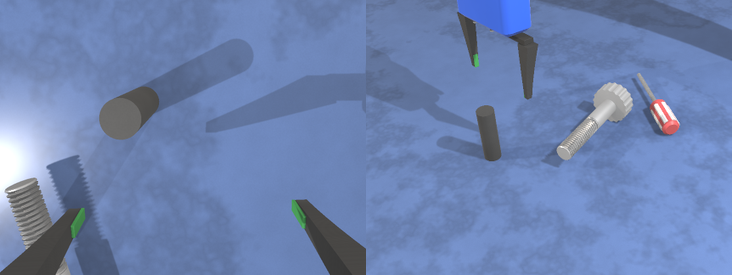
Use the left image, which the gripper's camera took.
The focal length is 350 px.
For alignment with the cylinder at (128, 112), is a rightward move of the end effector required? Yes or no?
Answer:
No
